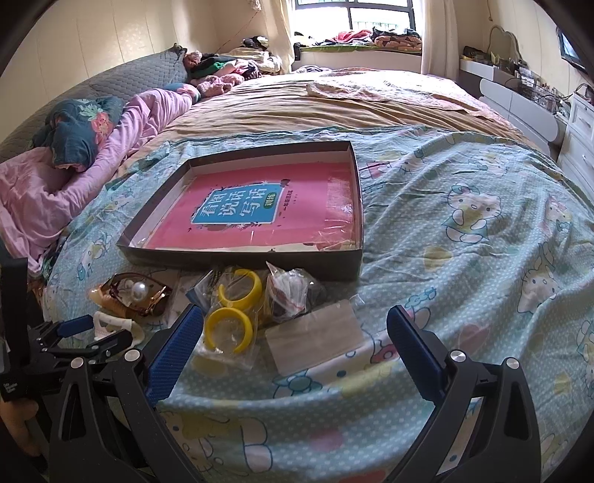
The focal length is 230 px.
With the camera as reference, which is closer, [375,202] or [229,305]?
[229,305]

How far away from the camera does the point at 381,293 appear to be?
189mm

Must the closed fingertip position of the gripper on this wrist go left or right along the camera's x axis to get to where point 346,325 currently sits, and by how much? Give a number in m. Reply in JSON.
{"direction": "right", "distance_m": 0.038}

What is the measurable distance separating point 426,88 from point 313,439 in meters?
1.232

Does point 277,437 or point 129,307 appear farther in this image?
point 129,307

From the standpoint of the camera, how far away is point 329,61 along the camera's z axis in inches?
79.82

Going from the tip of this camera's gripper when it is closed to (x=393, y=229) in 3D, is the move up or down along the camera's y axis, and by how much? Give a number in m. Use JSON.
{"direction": "up", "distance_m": 0.053}

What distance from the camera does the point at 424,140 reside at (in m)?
0.368

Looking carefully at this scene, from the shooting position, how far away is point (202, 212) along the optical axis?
1.012ft

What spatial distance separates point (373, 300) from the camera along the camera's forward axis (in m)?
0.186

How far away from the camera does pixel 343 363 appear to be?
5.86 inches

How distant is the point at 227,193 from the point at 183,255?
0.506ft

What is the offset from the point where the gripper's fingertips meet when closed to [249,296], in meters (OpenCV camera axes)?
(-0.036, 0.003, 0.041)

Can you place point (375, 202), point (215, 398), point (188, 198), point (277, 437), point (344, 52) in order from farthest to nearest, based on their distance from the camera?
point (344, 52)
point (188, 198)
point (375, 202)
point (215, 398)
point (277, 437)

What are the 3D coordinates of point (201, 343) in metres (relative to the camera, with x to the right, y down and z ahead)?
(-0.071, 0.075, 0.152)

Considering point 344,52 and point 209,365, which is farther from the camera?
point 344,52

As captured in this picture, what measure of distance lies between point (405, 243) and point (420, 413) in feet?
0.540

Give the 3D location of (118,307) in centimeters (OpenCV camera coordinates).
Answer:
(-20.1, 7.2, 19.7)

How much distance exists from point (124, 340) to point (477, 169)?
20.99 inches

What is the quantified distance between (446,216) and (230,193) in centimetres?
30.2

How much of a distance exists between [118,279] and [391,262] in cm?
29.5

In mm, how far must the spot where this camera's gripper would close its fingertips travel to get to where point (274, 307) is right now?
21

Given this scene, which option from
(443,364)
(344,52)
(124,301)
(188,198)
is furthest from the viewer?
(344,52)

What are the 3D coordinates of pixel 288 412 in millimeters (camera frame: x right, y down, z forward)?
(-4, 111, 122)

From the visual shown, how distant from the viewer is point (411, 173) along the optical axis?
0.939ft

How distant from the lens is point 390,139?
37.0 cm

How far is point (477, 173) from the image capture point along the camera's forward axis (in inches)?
10.73
